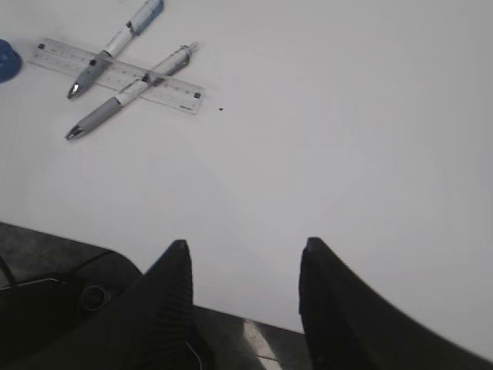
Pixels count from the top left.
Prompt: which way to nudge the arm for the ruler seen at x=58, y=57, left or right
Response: left

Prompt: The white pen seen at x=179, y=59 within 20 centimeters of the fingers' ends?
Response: no

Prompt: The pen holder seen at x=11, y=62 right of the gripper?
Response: no

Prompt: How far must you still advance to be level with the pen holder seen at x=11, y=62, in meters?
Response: 0.26 meters

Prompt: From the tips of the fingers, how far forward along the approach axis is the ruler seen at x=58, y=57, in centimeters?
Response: 26 centimeters

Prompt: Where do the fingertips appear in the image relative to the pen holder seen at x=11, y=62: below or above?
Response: below

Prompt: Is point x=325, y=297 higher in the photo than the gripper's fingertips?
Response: no

